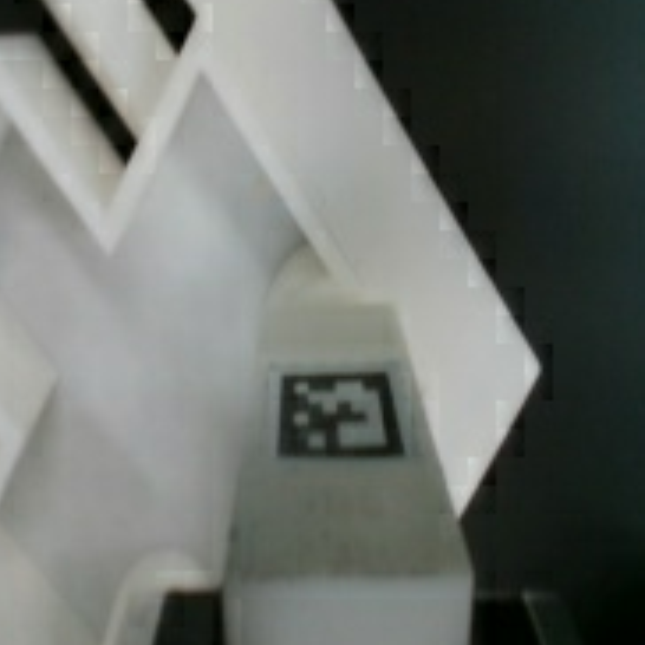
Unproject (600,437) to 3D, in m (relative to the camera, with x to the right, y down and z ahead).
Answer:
(0.087, 0.020, 0.179)

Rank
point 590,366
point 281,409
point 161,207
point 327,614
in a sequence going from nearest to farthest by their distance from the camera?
point 327,614 < point 281,409 < point 161,207 < point 590,366

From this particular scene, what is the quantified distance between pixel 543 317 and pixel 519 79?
1.60 inches

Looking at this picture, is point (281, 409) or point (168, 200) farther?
point (168, 200)

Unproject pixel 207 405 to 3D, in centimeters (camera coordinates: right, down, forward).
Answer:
(-3.3, 1.3, 15.9)

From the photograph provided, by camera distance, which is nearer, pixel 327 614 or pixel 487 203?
pixel 327 614

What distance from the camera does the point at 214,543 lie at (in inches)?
6.52

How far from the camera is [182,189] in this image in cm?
14.9

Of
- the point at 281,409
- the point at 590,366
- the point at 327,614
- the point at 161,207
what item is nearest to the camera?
the point at 327,614

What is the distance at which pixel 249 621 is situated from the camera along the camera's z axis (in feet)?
0.22

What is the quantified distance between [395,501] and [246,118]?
6.5cm

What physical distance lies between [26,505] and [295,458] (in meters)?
0.11

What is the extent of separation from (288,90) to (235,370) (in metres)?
0.05

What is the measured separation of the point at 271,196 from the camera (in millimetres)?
152

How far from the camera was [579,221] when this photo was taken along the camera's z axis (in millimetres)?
167

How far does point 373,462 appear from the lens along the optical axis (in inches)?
3.28

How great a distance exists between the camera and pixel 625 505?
184 mm

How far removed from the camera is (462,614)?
0.231 feet

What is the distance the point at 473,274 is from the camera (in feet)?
0.44

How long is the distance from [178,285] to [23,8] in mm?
54

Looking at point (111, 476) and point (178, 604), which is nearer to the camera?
point (178, 604)

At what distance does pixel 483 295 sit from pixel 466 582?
72 millimetres

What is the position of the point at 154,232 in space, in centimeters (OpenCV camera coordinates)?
(-4.5, -1.4, 15.0)
